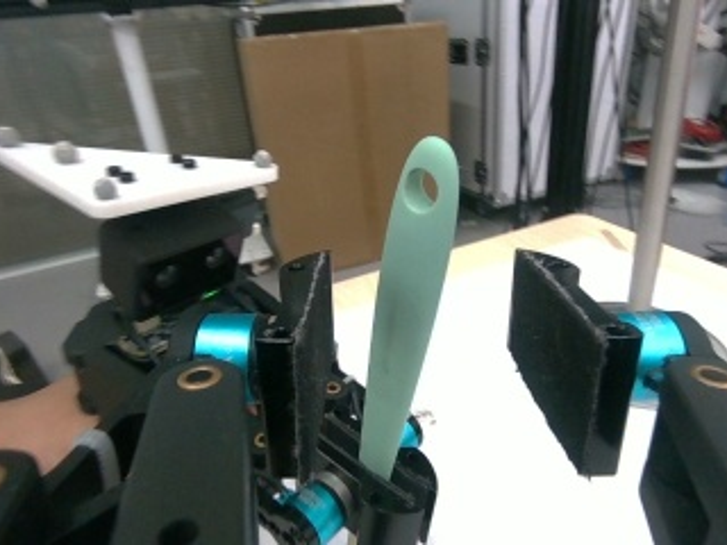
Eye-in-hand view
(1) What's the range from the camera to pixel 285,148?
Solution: 1.77 m
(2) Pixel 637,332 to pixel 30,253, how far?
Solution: 2.76 m
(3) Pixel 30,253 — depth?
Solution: 2.32 m
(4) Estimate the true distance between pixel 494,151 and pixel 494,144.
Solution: 0.03 m
